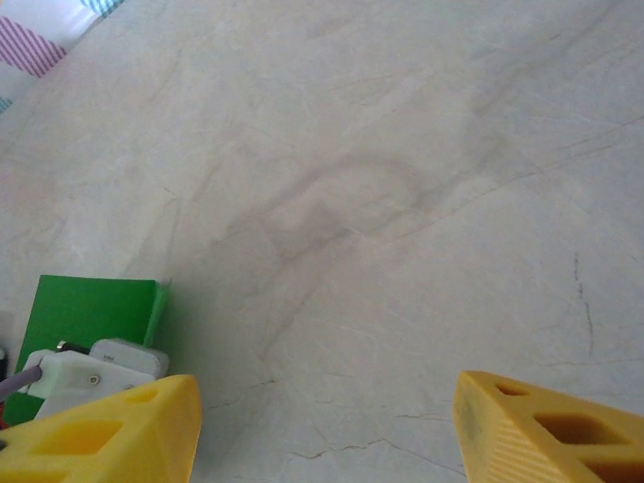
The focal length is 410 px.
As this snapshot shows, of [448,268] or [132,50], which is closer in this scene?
[448,268]

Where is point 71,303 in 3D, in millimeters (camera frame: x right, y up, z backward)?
(-187, -46, -299)

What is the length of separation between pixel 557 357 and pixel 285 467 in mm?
173

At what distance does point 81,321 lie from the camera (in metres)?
0.293

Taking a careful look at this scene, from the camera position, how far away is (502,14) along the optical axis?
219 millimetres

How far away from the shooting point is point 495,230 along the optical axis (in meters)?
0.206

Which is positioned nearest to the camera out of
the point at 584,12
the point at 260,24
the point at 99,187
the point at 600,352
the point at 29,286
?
the point at 600,352

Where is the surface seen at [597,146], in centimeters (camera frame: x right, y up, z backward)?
(12.7, 4.4, -18.6)

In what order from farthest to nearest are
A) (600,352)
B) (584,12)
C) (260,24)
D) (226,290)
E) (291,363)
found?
(260,24) → (226,290) → (291,363) → (584,12) → (600,352)

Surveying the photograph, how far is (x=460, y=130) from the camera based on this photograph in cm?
22.3

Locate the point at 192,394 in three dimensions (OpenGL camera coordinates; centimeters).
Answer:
(-2.9, -3.4, -9.0)

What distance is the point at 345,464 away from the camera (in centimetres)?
23.1

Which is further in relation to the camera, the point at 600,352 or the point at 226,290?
the point at 226,290

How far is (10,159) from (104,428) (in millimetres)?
687

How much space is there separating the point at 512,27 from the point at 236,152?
20.4cm

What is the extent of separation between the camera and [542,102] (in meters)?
0.202

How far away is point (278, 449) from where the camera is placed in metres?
0.258

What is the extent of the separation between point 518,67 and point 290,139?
5.89 inches

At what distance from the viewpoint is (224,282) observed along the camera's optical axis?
307 millimetres

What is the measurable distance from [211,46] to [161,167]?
4.62 inches

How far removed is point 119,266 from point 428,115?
1.038 ft

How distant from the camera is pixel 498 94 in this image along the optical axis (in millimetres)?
214

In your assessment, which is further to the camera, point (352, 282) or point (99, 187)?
point (99, 187)
